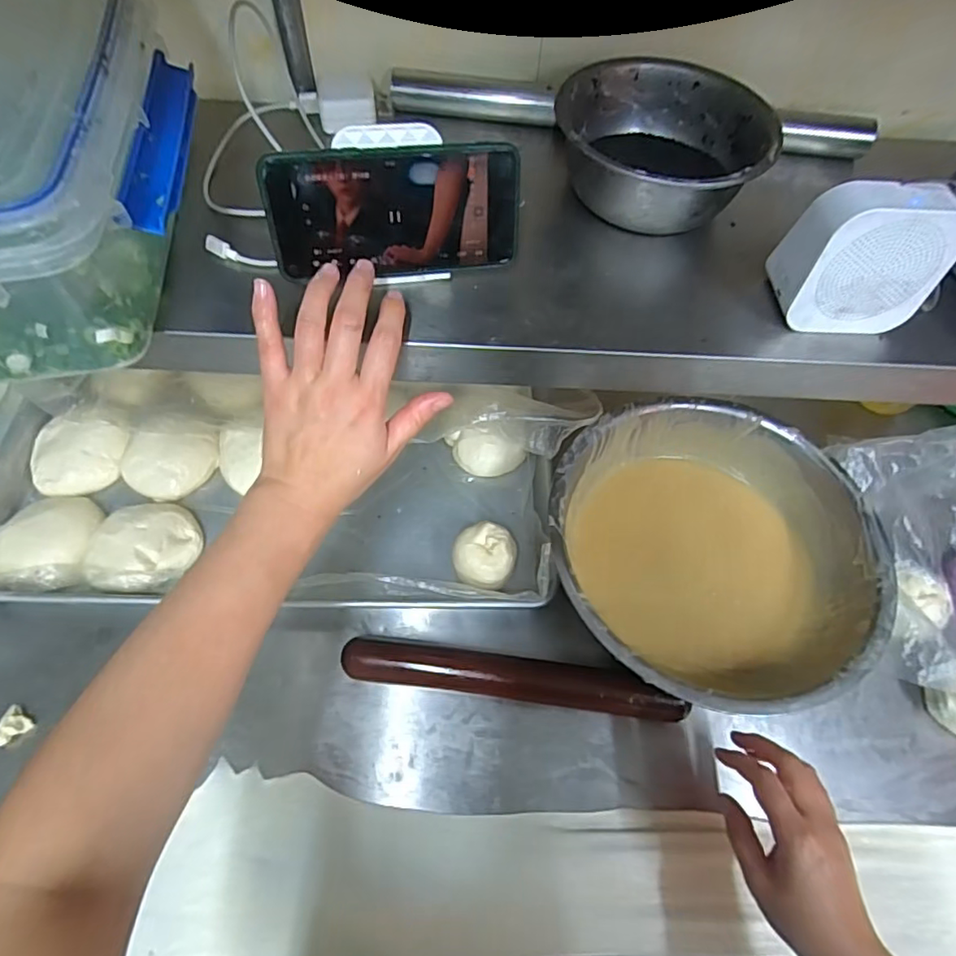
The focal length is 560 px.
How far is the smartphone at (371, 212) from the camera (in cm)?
37.3
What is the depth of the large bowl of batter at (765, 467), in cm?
57.8
